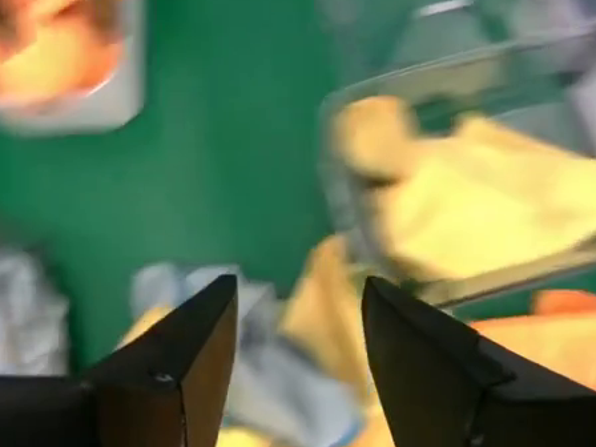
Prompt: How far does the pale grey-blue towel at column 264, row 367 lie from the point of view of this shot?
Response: About 30.2 centimeters.

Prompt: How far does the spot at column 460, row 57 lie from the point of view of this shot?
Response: About 30.4 centimeters.

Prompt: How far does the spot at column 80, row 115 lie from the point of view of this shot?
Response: About 35.2 centimeters.

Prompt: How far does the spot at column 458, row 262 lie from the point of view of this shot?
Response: About 30.5 centimeters.

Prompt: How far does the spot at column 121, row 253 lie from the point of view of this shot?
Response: About 37.1 centimeters.

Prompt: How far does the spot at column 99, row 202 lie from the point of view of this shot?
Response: About 37.8 centimeters.

